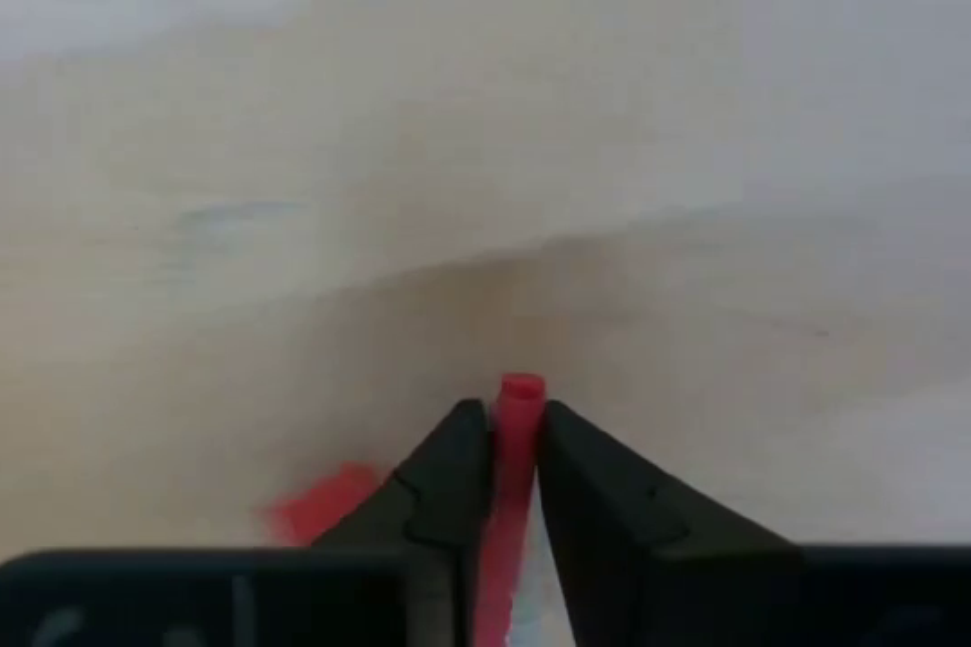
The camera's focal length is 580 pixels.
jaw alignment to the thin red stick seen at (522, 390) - Right 1 mm, up 10 mm.
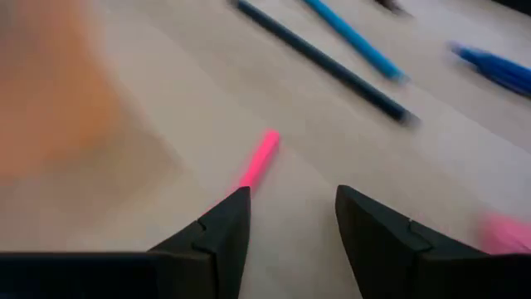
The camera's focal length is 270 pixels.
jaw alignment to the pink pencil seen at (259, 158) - Left 14 mm, up 6 mm.
